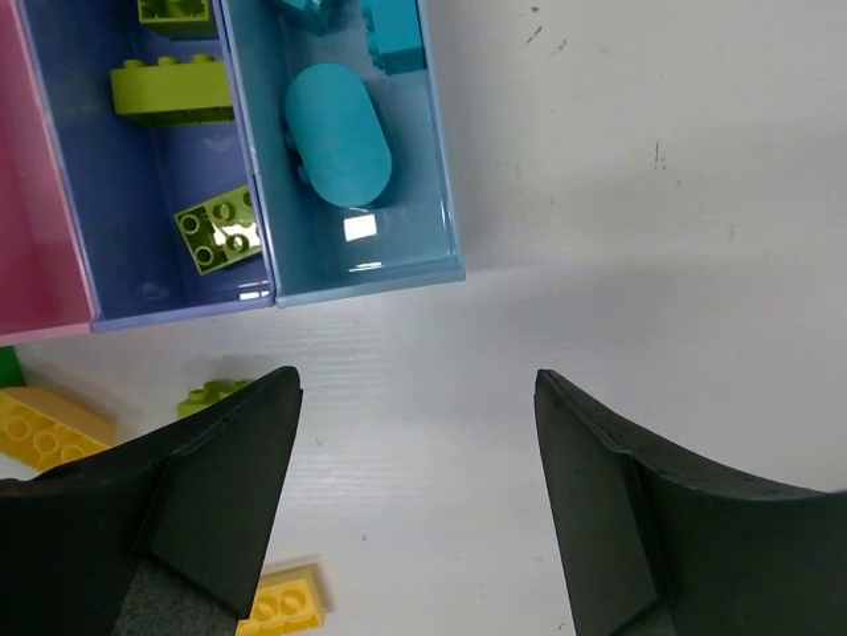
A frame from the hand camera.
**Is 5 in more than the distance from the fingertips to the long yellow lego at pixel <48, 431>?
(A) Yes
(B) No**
B

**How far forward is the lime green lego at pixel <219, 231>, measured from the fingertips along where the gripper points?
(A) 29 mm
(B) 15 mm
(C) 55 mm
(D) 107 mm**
D

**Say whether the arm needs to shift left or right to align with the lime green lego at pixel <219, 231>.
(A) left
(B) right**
A

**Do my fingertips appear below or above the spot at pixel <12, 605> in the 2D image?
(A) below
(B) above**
B

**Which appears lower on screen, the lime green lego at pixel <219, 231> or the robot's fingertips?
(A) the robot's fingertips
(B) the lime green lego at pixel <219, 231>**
A

